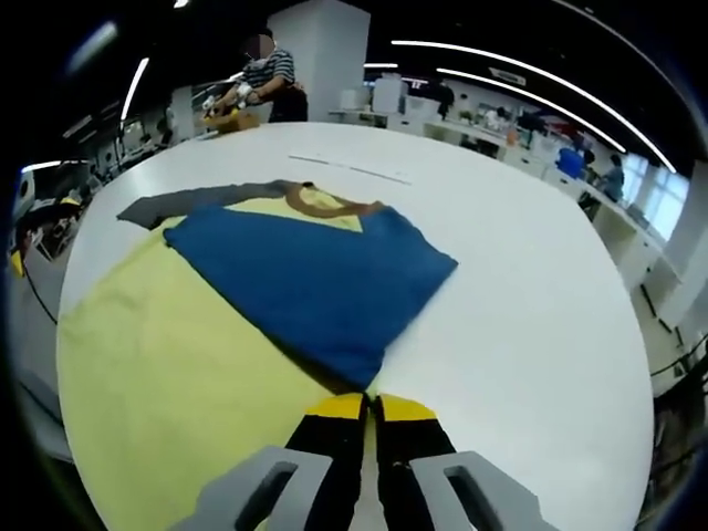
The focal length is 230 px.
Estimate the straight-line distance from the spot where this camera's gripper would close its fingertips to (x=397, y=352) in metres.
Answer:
0.022

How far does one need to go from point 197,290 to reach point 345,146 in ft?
1.723

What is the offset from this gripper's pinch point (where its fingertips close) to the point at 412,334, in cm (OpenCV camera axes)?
(2.0, -2.2, 2.5)

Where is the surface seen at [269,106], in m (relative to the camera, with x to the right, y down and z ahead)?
(-0.613, -1.135, 1.081)

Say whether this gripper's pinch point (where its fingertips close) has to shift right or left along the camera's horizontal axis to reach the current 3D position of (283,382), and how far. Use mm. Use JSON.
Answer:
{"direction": "left", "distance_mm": 58}

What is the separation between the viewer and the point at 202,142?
0.833 metres

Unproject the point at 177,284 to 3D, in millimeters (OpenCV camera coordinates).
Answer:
(-171, 0, 163)

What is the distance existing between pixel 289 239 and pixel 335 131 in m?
0.762

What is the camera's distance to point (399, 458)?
59 mm

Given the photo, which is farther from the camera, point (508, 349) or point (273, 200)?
point (273, 200)

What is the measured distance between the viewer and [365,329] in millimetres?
142

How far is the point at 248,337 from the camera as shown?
0.138m

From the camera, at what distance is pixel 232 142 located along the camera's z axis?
0.678 meters

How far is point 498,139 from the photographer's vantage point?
1.654 meters

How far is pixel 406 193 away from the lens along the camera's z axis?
32.3 cm

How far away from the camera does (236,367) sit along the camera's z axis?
12.2 centimetres

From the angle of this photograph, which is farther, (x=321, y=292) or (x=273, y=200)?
(x=273, y=200)

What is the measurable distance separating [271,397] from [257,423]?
0.058 feet

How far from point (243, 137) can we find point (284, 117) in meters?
0.714

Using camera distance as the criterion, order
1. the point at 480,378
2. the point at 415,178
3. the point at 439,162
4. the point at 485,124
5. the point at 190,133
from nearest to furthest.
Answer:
the point at 480,378, the point at 415,178, the point at 439,162, the point at 190,133, the point at 485,124

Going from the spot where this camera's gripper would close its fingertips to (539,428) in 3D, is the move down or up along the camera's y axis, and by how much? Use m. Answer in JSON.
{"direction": "down", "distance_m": 0.039}

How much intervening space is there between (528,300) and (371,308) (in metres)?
0.152

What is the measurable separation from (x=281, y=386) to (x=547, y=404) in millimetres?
176

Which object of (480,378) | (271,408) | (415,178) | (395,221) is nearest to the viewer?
(271,408)

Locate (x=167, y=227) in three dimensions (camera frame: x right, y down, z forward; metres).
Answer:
(-0.257, -0.075, 0.218)

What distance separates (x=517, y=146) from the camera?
5.134 feet

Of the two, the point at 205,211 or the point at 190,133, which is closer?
the point at 205,211
